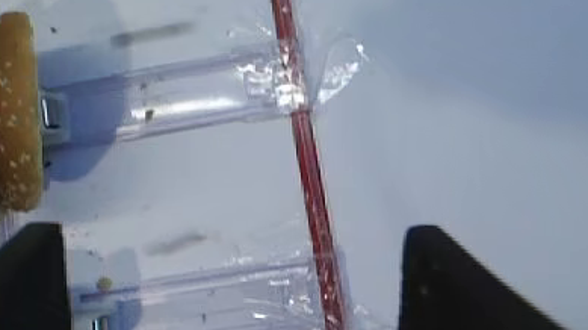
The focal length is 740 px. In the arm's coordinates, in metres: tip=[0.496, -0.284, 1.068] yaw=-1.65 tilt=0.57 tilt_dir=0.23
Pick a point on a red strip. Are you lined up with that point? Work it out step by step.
Red strip: pixel (316, 209)
Where the gripper would land: (328, 223)
Error right in the picture ≈ -0.006 m
Error up in the picture ≈ 0.007 m
Picture right, in the arm's axes = (cos(yaw), sin(yaw)) = (cos(-1.65), sin(-1.65)) = (-0.079, -0.997)
Picture up, in the arm's axes = (-sin(yaw), cos(yaw)) = (0.997, -0.079)
Move = error right × picture right + error up × picture up = -0.006 × (-0.079, -0.997) + 0.007 × (0.997, -0.079) = (0.007, 0.005) m
Goal = tip + move = (0.496, -0.284) + (0.007, 0.005) = (0.503, -0.279) m
Length of the move = √(0.007² + 0.005²) = 0.009 m
Lined up (within 0.02 m)? 0.009 < 0.02, so yes
